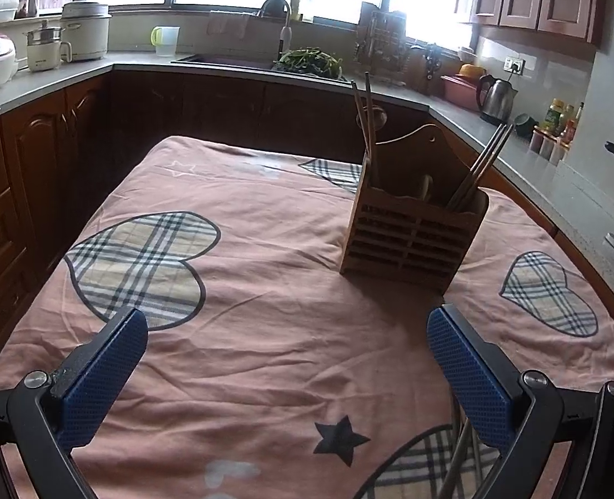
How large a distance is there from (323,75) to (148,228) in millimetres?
1298

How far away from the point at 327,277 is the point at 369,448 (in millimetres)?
209

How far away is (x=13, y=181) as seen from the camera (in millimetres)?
751

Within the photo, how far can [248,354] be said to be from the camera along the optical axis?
0.947 feet

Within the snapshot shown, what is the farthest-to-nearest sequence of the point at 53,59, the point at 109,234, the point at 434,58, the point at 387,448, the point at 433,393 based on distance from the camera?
1. the point at 434,58
2. the point at 53,59
3. the point at 109,234
4. the point at 433,393
5. the point at 387,448

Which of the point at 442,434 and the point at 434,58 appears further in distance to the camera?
the point at 434,58

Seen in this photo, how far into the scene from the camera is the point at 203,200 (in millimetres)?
477

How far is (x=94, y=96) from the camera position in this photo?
1.109m

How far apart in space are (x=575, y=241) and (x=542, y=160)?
2.013ft

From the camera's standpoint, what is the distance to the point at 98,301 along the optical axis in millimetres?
288

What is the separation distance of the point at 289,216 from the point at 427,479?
0.377 meters

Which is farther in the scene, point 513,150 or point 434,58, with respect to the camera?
point 434,58

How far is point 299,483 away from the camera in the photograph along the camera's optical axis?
0.676 feet

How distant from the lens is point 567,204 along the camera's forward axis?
66.1 centimetres

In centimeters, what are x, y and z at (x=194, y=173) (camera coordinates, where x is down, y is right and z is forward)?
(-12.7, -19.0, 54.7)

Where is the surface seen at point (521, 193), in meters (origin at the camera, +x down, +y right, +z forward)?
(-0.124, 0.548, 0.741)

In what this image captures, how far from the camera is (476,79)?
4.806 feet

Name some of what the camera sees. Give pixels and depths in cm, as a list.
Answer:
- table (245, 289): 35.1 cm
- wooden slatted utensil holder (412, 228): 36.7 cm
